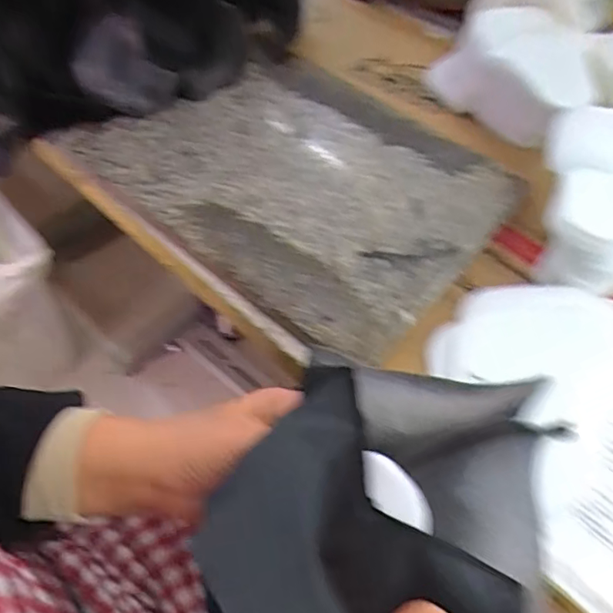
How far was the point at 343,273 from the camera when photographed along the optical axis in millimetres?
472

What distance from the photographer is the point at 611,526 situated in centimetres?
38.5

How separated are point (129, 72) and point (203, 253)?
245mm

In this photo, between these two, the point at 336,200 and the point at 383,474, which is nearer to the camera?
the point at 383,474

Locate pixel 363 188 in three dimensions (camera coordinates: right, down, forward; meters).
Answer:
(0.059, -0.121, 0.537)

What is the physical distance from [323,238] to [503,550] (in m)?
0.312

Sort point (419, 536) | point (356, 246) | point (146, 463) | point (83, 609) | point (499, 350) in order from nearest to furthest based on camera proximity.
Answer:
point (419, 536) < point (146, 463) < point (83, 609) < point (499, 350) < point (356, 246)

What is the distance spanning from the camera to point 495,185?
1.796ft

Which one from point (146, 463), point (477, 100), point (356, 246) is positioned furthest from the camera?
point (477, 100)

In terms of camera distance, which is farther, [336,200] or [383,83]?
[383,83]

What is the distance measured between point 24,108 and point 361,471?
1.743 ft

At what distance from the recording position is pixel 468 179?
554 millimetres

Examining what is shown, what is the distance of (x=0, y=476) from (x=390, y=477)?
24.8 centimetres

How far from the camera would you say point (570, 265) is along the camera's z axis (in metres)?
0.470

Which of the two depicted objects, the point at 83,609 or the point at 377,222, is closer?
the point at 83,609

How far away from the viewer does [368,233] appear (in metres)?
0.502

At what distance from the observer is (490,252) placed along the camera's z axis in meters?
0.526

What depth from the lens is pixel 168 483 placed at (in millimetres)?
297

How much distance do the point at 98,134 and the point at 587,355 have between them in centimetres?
52.5

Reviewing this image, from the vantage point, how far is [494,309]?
459mm

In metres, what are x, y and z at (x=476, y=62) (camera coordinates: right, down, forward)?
(0.206, -0.296, 0.636)

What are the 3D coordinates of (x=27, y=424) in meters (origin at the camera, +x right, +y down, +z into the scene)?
(-0.179, 0.076, 0.335)

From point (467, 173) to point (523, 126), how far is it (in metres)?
0.088
